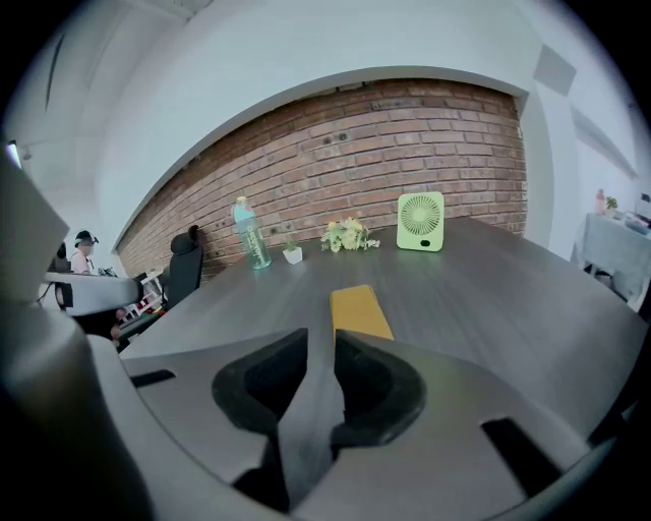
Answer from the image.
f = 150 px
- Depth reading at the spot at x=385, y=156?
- 0.584 m
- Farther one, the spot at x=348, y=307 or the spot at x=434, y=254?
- the spot at x=434, y=254
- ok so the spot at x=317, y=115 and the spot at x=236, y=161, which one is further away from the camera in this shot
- the spot at x=236, y=161
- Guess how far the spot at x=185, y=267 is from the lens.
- 0.797 m
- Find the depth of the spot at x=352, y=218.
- 0.720 m
